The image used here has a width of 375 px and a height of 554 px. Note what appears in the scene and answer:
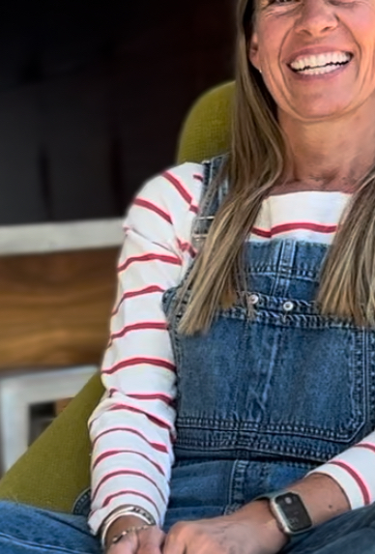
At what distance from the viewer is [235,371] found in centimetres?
151

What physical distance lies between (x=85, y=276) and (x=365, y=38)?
202 centimetres

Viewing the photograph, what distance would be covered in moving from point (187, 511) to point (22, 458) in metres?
0.28

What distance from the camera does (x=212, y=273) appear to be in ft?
5.08

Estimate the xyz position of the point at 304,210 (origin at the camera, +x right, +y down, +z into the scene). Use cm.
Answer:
(13, -7, 157)

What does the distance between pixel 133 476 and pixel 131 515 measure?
0.23 ft

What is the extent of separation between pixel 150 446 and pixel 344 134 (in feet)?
1.35

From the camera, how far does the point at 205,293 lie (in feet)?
5.07

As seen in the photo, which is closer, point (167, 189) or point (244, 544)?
point (244, 544)

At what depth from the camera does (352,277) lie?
4.82 feet

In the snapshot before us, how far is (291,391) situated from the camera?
4.83ft

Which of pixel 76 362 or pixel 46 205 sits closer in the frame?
pixel 76 362

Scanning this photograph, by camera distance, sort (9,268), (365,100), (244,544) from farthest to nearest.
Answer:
(9,268)
(365,100)
(244,544)

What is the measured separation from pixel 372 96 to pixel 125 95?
4.96 metres

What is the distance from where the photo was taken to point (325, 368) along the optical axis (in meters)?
1.46

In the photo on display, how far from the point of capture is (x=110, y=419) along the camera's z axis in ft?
5.02

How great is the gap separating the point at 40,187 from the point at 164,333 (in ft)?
18.7

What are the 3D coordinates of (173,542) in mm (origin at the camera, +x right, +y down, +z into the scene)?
(-12, 230, 1232)

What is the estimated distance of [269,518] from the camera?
4.20 ft

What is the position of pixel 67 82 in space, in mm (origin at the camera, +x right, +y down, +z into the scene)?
(-576, -926, 6973)

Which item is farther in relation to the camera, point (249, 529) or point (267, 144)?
point (267, 144)

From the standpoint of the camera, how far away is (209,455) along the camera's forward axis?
1498mm

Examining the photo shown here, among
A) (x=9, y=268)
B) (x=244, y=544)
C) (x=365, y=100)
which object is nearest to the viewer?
(x=244, y=544)
